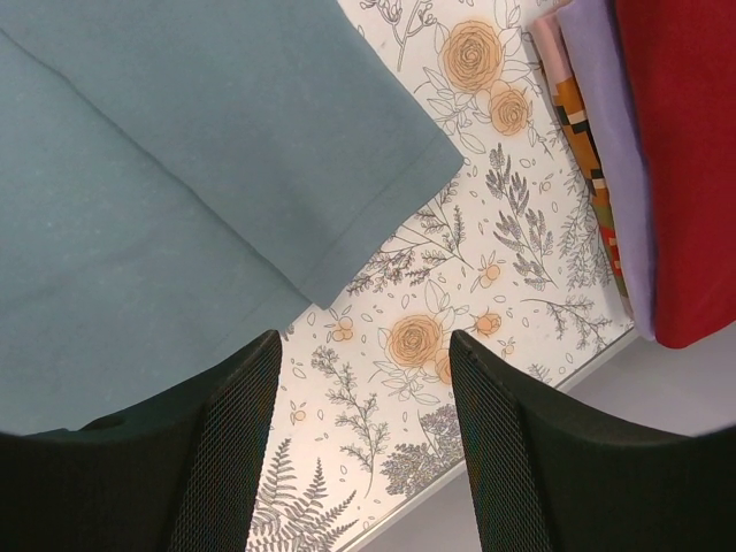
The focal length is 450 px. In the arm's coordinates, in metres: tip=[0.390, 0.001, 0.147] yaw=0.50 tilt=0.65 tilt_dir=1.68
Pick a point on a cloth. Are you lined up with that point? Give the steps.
Cloth: pixel (587, 20)
Where the gripper would land if lowered vertically: (307, 254)
Offset right in the image ≈ 0.142 m
Offset up in the image ≈ 0.125 m
Image right, in the arm's axes = (cos(yaw), sin(yaw)) = (cos(0.50), sin(0.50)) = (0.878, 0.479)
Image up, in the arm's axes = (-sin(yaw), cos(yaw)) = (-0.479, 0.878)
Move = offset right × image right + offset up × image up = 0.142 × (0.878, 0.479) + 0.125 × (-0.479, 0.878) = (0.065, 0.178) m
Target = tip + move = (0.390, 0.001) + (0.065, 0.178) = (0.455, 0.179) m
Length of the move = √(0.065² + 0.178²) = 0.189 m
Lined up (within 0.02 m)? 0.189 ≥ 0.02, so no
